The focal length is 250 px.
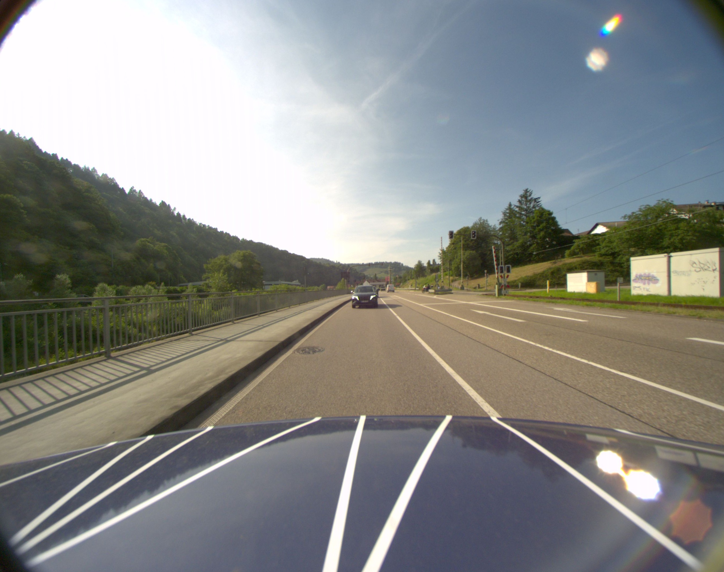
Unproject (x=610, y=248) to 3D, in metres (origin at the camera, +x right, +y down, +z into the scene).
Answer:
(49.56, -7.98, 51.05)

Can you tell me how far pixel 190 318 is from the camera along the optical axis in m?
7.58

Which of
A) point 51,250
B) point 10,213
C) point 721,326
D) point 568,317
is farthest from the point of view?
point 51,250

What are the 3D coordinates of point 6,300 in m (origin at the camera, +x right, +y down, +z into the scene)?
(-46.81, 1.57, 33.31)

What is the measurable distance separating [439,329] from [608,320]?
675 cm

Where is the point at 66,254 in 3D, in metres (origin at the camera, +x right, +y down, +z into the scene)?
(-86.77, -10.06, 74.30)

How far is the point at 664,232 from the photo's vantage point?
44.3 metres

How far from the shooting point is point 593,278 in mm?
25988

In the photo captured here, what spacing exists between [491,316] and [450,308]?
206 inches

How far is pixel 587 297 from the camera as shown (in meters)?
22.6

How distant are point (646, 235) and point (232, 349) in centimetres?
6792

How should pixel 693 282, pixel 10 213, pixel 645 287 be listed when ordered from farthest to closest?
pixel 10 213
pixel 645 287
pixel 693 282

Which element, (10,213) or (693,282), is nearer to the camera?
(693,282)

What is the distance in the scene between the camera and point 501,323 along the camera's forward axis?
1028 centimetres

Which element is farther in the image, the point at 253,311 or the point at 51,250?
the point at 51,250

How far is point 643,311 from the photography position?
10.5 m

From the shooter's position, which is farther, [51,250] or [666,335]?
[51,250]

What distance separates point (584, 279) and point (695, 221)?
46.7 metres

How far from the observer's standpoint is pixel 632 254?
50.4 meters

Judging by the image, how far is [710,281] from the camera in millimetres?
15541

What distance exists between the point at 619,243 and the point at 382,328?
207ft

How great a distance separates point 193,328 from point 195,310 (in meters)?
0.53

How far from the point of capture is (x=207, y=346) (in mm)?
6668
